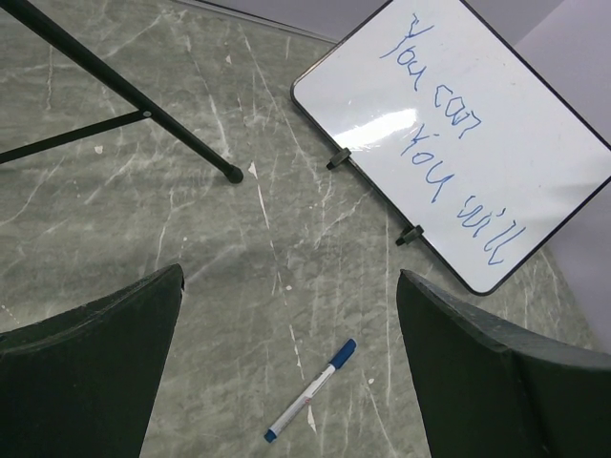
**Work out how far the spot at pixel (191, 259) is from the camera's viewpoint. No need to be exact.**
It's 40 cm away.

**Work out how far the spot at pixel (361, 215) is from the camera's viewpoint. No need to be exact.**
It's 54 cm away.

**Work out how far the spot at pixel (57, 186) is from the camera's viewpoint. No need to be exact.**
It's 37 cm away.

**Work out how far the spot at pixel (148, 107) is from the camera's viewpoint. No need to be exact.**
It's 31 cm away.

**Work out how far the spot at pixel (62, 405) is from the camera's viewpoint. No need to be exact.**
It's 7 cm away.

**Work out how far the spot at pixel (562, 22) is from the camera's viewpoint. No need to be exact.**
It's 74 cm away.

